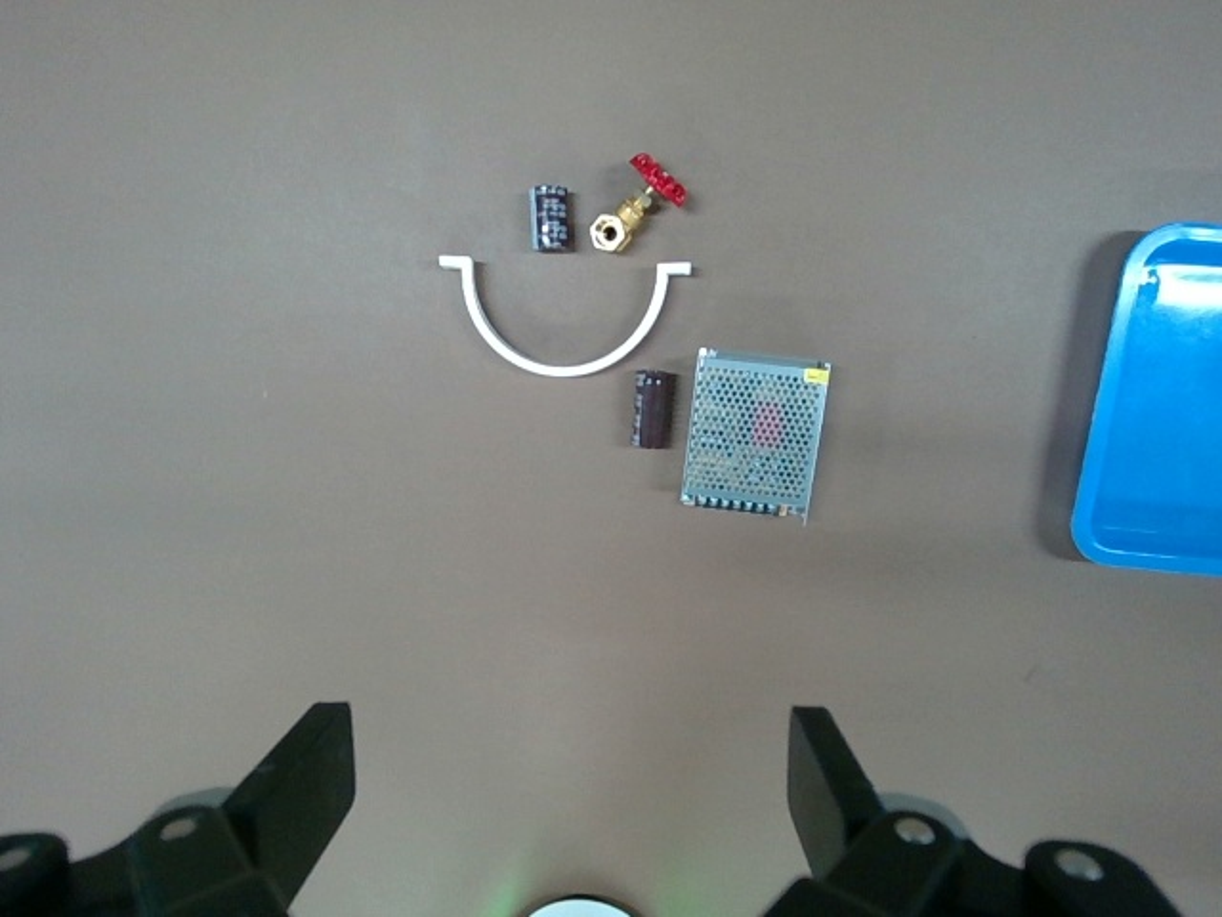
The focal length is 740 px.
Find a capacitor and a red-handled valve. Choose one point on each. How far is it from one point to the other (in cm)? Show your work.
Capacitor: pixel (655, 386), depth: about 58.7 cm
Red-handled valve: pixel (613, 230), depth: about 57.7 cm
Difference across the image: about 12.6 cm
Depth difference = 58.7 - 57.7 = 1.0 cm
Straight-line distance = sqrt(difference across the image^2 + depth difference^2) = sqrt(12.6^2 + 1.0^2) = 12.6 cm
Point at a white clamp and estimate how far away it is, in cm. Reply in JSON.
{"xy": [455, 262], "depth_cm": 58.0}
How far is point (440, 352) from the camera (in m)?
0.616
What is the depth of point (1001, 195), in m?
0.568
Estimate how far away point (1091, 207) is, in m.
0.566
